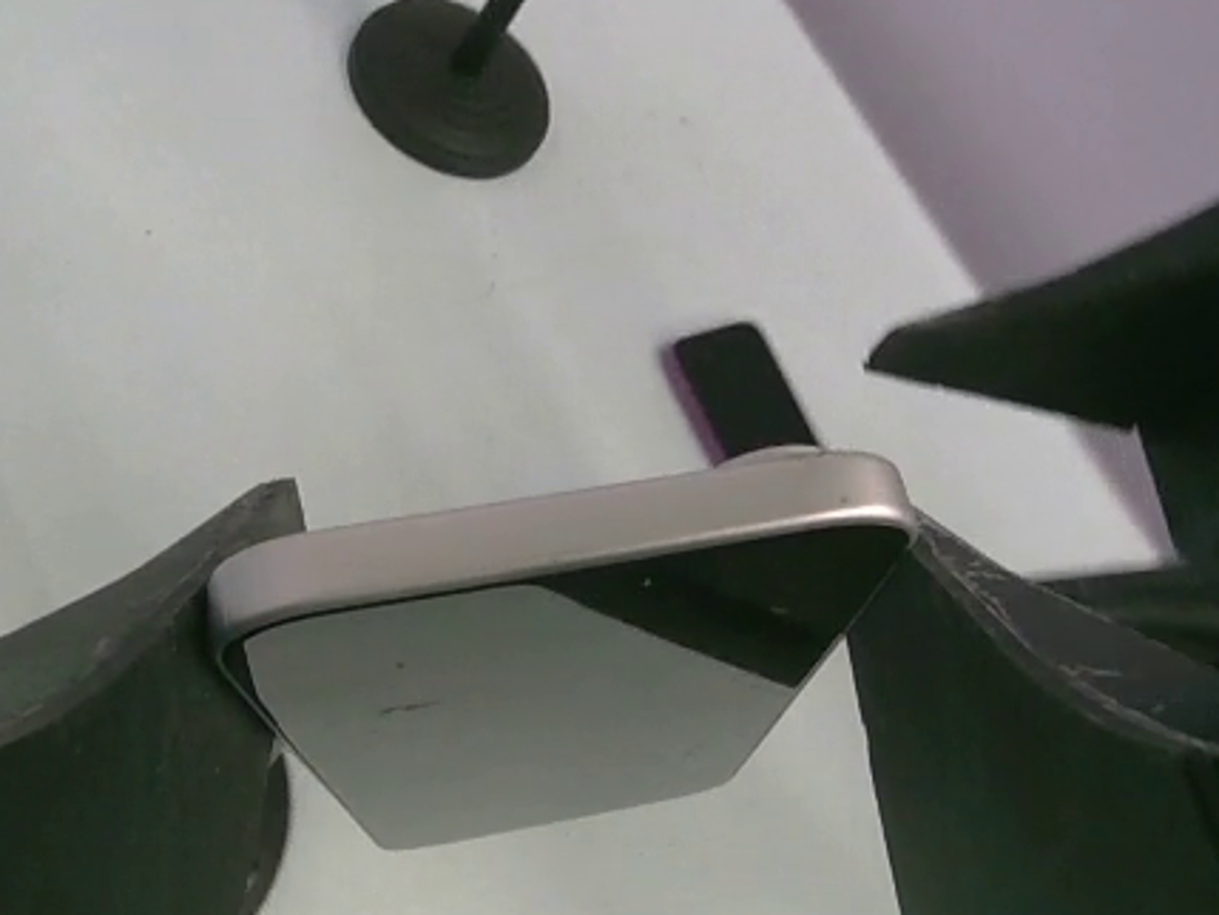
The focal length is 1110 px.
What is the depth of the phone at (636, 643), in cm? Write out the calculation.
Real span ≈ 7.0 cm
Endpoints: (257, 707), (865, 605)
Span in pixels = sqrt((865 - 257)^2 + (707 - 605)^2) = 616 px
Depth = focal length * real span / span in pixels = 1110 * 7.0 / 616 = 12.6 cm
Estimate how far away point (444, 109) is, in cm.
57.3
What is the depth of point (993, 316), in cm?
24.8
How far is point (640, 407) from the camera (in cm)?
56.7
